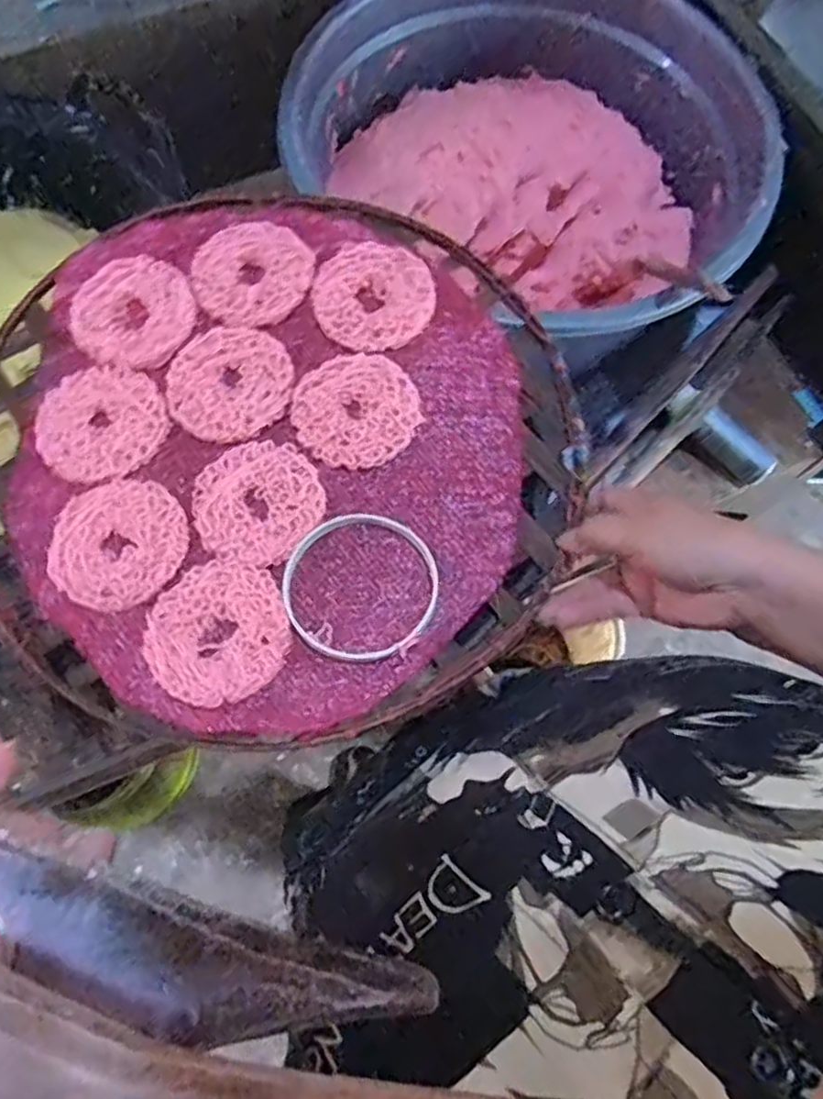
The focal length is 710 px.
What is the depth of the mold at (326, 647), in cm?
41.6
